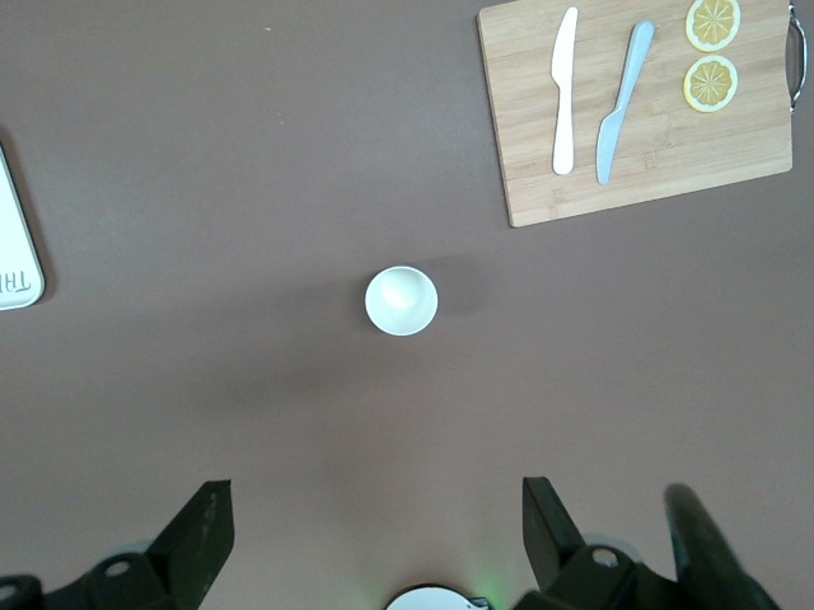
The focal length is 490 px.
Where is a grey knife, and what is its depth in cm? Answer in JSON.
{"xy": [622, 103], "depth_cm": 55.3}
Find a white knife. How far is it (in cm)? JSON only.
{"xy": [562, 89], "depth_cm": 54.9}
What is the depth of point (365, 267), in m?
0.604
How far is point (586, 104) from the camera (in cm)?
55.4
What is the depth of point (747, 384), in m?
0.643
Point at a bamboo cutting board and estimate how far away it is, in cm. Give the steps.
Location: (642, 158)
Endpoints: (491, 118), (785, 70)
Size in the image = sqrt((785 - 491)^2 + (118 - 70)^2) = 298 px
Actual size: about 33.8 cm
Distance = focal length * actual size / size in the image = 490 * 33.8 / 298 = 55.6 cm
